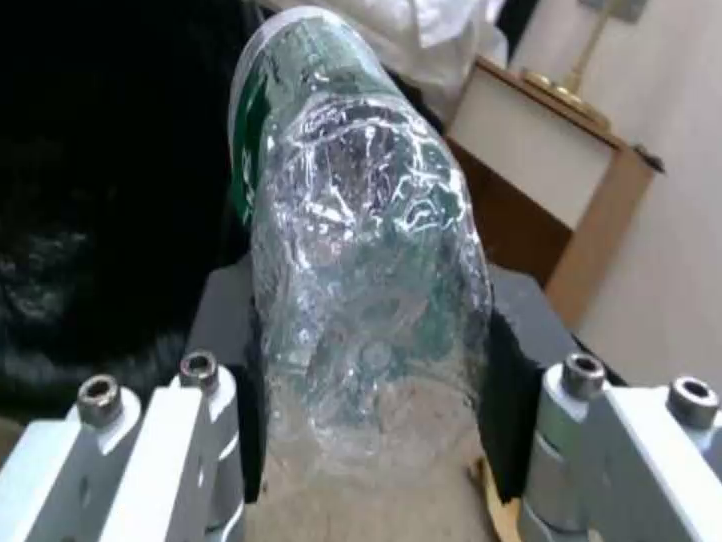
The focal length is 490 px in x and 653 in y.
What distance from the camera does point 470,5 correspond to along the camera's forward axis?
3.472 feet

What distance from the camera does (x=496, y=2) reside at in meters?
1.40

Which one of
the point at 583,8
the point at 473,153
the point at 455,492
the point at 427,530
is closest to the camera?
the point at 427,530

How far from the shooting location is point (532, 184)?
3.730ft

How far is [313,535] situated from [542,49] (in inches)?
54.21

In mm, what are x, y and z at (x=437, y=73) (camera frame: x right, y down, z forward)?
(174, -345, 1151)

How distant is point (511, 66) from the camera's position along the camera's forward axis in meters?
1.59

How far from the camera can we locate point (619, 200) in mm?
1173

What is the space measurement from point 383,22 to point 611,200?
1.929ft

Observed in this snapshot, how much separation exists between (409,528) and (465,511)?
0.400ft

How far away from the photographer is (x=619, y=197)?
1165 mm

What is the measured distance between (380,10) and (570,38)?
2.520 ft

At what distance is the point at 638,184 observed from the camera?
1208 mm

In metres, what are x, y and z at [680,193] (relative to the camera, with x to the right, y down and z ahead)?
(0.812, -0.149, 1.319)

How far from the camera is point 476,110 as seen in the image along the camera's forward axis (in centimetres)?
122.3

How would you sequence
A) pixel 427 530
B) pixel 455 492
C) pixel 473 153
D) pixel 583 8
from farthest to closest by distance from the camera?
pixel 583 8 → pixel 473 153 → pixel 455 492 → pixel 427 530

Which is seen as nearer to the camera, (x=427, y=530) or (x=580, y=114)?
(x=427, y=530)

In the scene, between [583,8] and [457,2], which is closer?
[457,2]

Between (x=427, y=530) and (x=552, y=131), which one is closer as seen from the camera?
(x=427, y=530)

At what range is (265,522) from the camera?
518mm

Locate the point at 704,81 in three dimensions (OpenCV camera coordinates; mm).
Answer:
(858, -358, 1302)

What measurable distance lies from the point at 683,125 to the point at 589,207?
18.34 inches

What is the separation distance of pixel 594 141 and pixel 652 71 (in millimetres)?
469
